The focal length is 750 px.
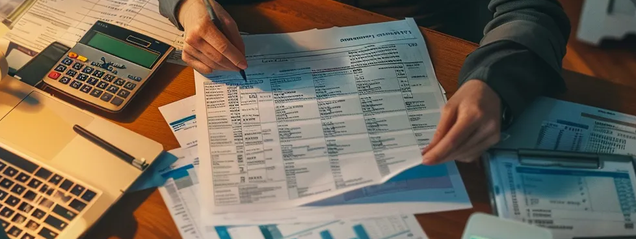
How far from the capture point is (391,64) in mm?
1001

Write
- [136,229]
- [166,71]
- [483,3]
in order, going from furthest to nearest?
[483,3], [166,71], [136,229]

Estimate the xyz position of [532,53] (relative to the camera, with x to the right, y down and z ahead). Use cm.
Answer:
(26, -8, 95)

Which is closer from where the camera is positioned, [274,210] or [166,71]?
[274,210]

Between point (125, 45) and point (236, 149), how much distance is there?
0.82 feet

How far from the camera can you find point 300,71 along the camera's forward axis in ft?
3.26

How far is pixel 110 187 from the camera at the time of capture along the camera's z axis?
2.78ft

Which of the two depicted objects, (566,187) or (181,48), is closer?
(566,187)

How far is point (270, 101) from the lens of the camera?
3.11 ft

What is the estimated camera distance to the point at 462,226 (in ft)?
2.72

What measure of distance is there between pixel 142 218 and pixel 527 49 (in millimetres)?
506

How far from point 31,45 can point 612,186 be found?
767 mm

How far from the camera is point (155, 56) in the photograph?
3.29ft

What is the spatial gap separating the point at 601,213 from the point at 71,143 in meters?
0.60

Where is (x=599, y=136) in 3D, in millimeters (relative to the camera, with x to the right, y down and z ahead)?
(330, 19, 924)

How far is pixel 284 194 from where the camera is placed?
2.77 feet

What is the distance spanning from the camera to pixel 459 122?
86cm

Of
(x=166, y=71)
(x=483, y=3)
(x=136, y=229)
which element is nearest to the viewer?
(x=136, y=229)

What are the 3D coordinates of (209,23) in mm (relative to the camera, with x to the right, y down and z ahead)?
(-142, -126, 977)

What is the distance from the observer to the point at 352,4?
1.27 meters

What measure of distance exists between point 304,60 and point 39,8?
420 millimetres

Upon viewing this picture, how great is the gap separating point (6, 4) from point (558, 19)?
2.59 feet
